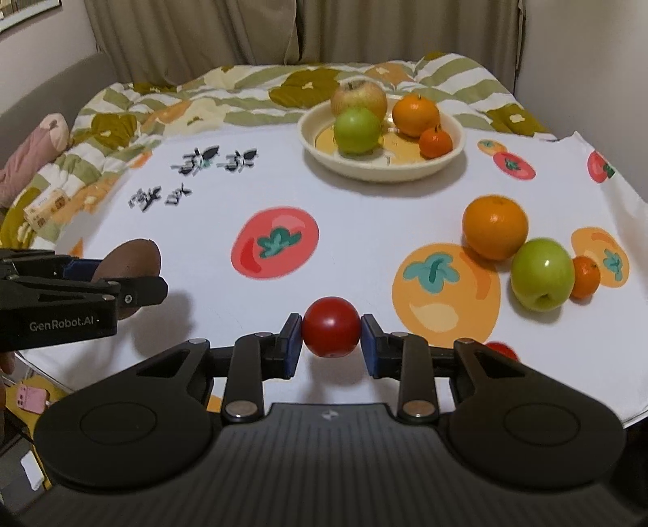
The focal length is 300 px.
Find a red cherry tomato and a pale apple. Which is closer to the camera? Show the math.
Red cherry tomato: pixel (331, 322), depth ≈ 13.0 cm
Pale apple: pixel (543, 277), depth ≈ 16.9 cm
Compare the depths: 13.0 < 16.9
Closer: red cherry tomato
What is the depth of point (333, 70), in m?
0.935
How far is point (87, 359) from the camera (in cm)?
18.9
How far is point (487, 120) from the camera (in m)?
0.750
